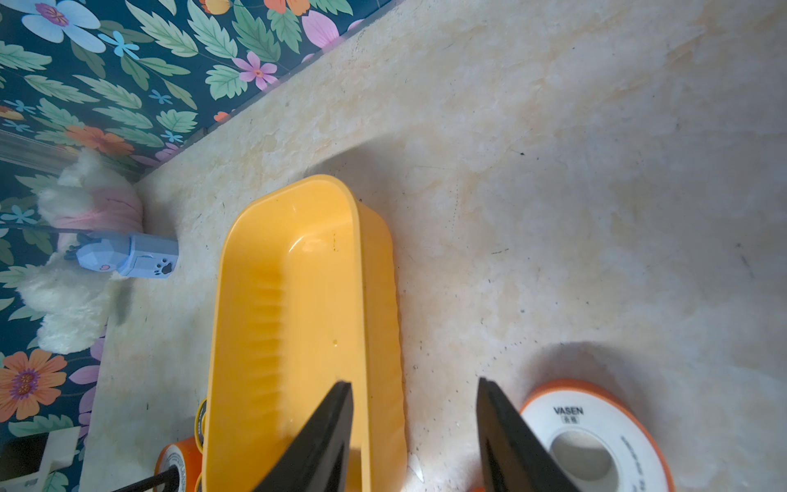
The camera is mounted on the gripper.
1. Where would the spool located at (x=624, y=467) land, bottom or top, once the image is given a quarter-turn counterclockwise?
Top
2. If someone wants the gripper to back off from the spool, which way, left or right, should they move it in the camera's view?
Left
